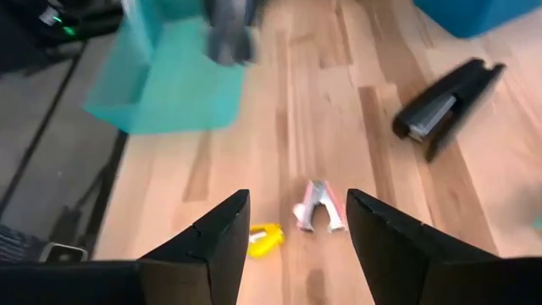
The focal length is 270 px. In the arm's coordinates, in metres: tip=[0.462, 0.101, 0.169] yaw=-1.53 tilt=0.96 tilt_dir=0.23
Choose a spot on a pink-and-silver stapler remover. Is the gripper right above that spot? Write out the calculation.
Pink-and-silver stapler remover: at (331, 210)
Where the gripper would land: (337, 273)
Gap right in the image ≈ 0.002 m
Gap up in the image ≈ 0.052 m
Image right, in the arm's axes = (cos(yaw), sin(yaw)) = (cos(-1.53), sin(-1.53)) = (0.041, -0.999)
Image up, in the arm's axes = (-sin(yaw), cos(yaw)) = (0.999, 0.041)
Move = gap right · image right + gap up · image up = 0.002 · (0.041, -0.999) + 0.052 · (0.999, 0.041) = (0.052, 0.000) m
Target = tip + move = (0.462, 0.101) + (0.052, 0.000) = (0.514, 0.101) m
Length of the move = √(0.052² + 0.000²) = 0.052 m
Lined up (within 0.02 m)? 0.052 ≥ 0.02, so no
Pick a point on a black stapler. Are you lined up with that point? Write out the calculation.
Black stapler: at (445, 107)
Where the gripper would land: (337, 273)
Gap right in the image ≈ 0.126 m
Gap up in the image ≈ 0.145 m
Image right, in the arm's axes = (cos(yaw), sin(yaw)) = (cos(-1.53), sin(-1.53)) = (0.041, -0.999)
Image up, in the arm's axes = (-sin(yaw), cos(yaw)) = (0.999, 0.041)
Move = gap right · image right + gap up · image up = 0.126 · (0.041, -0.999) + 0.145 · (0.999, 0.041) = (0.150, -0.120) m
Target = tip + move = (0.462, 0.101) + (0.150, -0.120) = (0.612, -0.019) m
Length of the move = √(0.150² + (-0.120)²) = 0.192 m
Lined up (within 0.02 m)? 0.192 ≥ 0.02, so no
